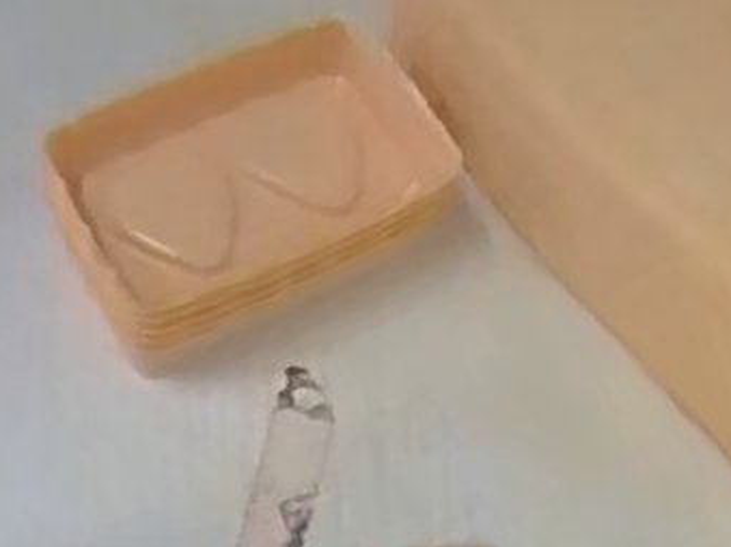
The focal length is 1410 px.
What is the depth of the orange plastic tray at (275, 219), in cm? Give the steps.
Opposite edges: (79, 267), (421, 92)
Real size ~ 10.7 cm
Size in the image = sqrt((421 - 79)**2 + (267 - 92)**2) = 384 px
Distance from the camera = focal length * real size / size in the image = 1410 * 10.7 / 384 = 39.3 cm
